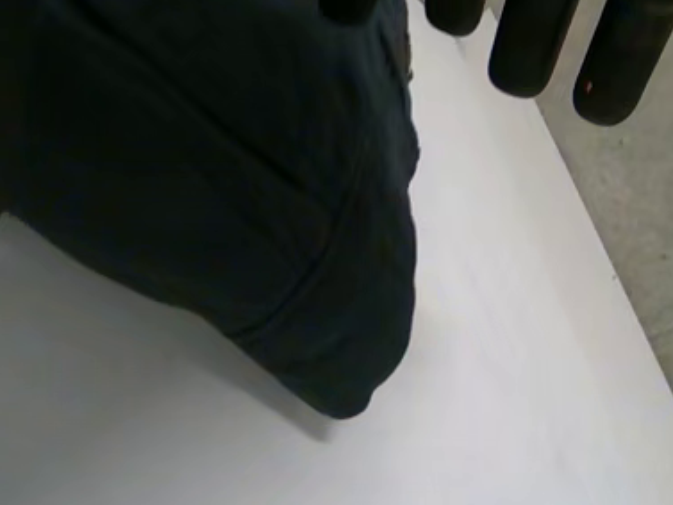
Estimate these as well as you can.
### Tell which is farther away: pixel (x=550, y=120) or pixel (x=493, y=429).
pixel (x=550, y=120)

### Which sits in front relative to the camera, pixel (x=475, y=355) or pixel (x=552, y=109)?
pixel (x=475, y=355)

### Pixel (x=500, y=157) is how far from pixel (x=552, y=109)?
~0.228 m

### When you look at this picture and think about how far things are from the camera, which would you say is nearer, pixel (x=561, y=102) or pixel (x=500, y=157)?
pixel (x=500, y=157)

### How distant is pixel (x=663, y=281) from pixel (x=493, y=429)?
~0.346 m

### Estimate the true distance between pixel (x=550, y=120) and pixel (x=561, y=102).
~0.019 m

